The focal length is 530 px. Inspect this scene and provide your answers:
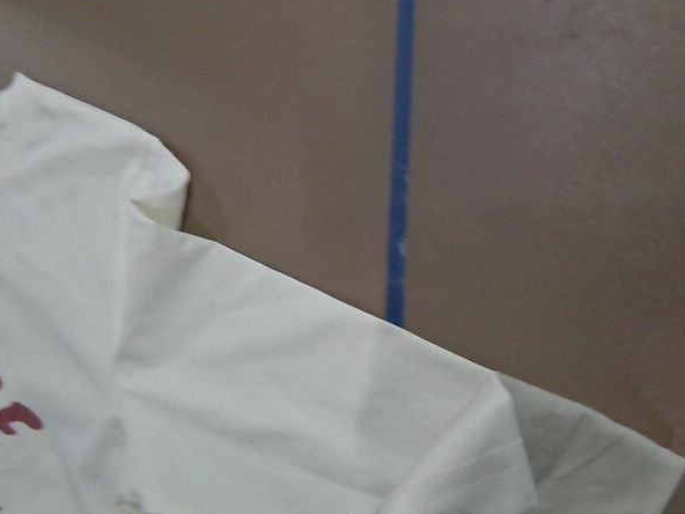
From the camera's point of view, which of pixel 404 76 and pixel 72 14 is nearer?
pixel 404 76

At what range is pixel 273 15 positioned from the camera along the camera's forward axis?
31.9 centimetres

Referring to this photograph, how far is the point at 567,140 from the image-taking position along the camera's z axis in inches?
10.36

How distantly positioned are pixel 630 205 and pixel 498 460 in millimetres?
139

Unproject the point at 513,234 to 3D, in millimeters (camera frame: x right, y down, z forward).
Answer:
(85, -11, 267)

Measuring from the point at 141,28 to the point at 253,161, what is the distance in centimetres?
12.6

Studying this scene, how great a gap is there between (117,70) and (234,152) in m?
0.107

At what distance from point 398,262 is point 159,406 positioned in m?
0.155

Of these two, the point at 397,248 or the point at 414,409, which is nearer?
the point at 414,409

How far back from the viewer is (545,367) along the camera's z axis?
25.7 cm

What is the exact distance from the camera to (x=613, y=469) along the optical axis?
229mm

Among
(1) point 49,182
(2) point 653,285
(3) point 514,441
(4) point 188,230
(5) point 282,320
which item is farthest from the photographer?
(1) point 49,182

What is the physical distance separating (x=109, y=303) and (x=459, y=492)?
0.763 feet

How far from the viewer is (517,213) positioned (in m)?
0.267

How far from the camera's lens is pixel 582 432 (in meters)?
0.227

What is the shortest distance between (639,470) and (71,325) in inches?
12.35

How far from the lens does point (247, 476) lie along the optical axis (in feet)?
0.908

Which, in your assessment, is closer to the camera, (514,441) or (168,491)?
(514,441)

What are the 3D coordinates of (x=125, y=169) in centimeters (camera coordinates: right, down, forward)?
(-13.4, -5.4, 32.9)

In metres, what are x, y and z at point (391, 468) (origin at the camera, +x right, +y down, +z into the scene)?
(0.024, 0.101, 0.256)

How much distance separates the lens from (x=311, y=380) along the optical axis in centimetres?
27.3

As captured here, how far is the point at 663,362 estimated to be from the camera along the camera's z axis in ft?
0.794

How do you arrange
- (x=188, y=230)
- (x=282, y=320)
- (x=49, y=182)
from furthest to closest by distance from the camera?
(x=49, y=182) → (x=188, y=230) → (x=282, y=320)
